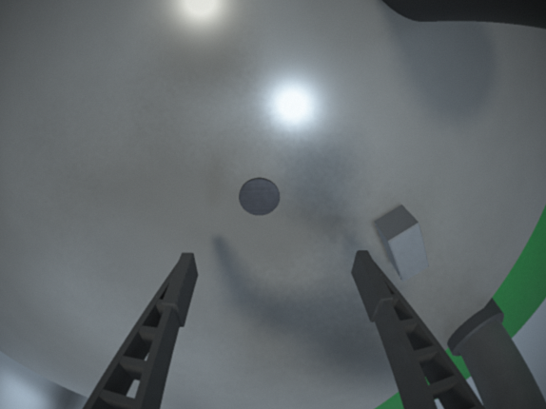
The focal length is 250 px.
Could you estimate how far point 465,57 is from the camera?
0.096m

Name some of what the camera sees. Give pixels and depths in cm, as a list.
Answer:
- coin (259, 196): 12.8 cm
- block (402, 242): 12.3 cm

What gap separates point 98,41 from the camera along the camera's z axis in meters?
0.085

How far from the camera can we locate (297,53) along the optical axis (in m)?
0.098

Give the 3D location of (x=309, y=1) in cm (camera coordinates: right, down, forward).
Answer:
(1.8, -9.1, 8.6)

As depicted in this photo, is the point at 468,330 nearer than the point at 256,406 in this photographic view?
Yes

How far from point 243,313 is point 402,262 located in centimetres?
11.8

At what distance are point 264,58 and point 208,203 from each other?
0.257ft

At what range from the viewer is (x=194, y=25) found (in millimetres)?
89

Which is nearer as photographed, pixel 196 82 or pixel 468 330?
pixel 196 82

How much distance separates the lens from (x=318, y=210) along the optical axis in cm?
13.7

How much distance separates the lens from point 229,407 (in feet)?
0.970

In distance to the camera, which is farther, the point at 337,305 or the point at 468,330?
the point at 468,330

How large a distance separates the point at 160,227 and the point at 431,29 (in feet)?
0.620

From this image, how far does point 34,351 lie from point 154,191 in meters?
0.479

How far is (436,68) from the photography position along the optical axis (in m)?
0.101

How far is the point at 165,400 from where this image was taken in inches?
11.44

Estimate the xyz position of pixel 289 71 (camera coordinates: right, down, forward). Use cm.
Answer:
(0.8, -6.0, 10.2)
